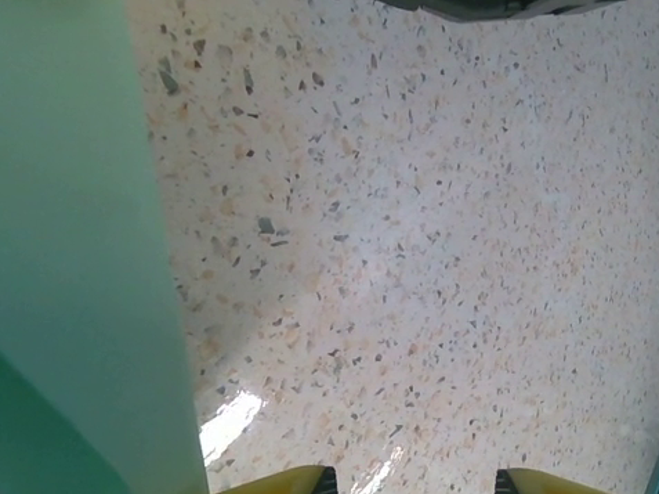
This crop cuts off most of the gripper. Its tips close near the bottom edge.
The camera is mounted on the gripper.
<question>Does the extended centerline of the gripper come within 2 in of the paper near (50, 240)? Reply YES or NO.</question>
<answer>NO.</answer>
<question>How far forward of the tool tip is the paper near (50, 240), along the tool axis? (in inches) Number only.</question>
<answer>0.3</answer>
